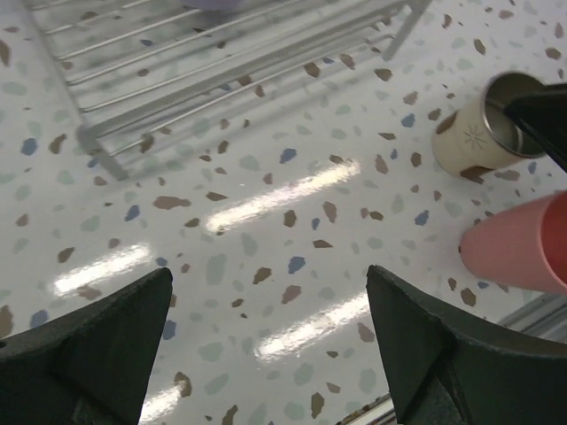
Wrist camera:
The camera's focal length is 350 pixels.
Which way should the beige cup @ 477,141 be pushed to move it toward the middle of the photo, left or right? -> left
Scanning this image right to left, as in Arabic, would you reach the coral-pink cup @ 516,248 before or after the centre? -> before
